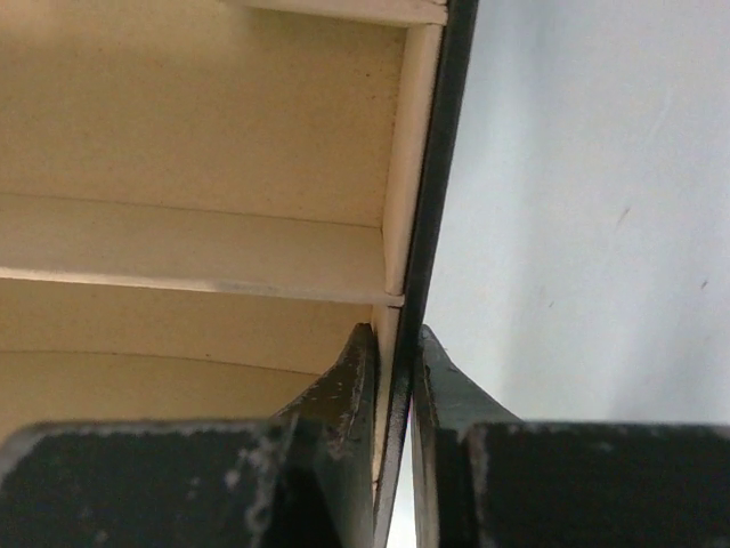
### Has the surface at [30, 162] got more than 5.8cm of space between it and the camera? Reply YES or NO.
YES

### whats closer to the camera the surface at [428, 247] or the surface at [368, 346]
surface at [428, 247]

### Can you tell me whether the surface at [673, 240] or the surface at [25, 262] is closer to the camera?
surface at [25, 262]

